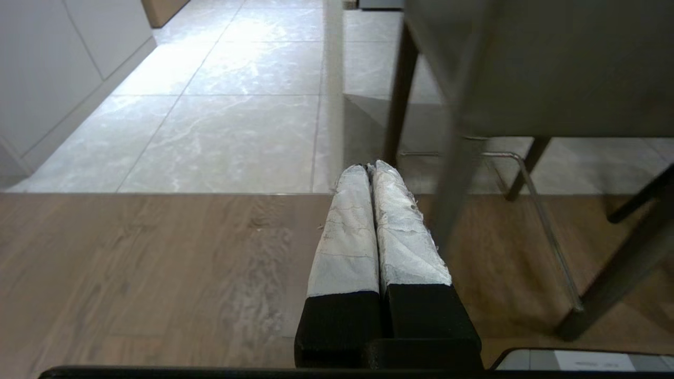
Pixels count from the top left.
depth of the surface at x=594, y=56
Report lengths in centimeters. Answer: about 30.4 centimeters
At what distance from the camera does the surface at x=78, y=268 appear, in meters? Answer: about 0.853 meters
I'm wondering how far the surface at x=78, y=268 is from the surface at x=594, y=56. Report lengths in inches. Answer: about 43.2 inches
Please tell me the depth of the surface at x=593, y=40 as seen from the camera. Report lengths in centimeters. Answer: about 29.4 centimeters
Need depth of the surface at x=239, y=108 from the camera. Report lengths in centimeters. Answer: about 137.5 centimeters
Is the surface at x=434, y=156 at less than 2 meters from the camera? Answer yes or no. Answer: yes
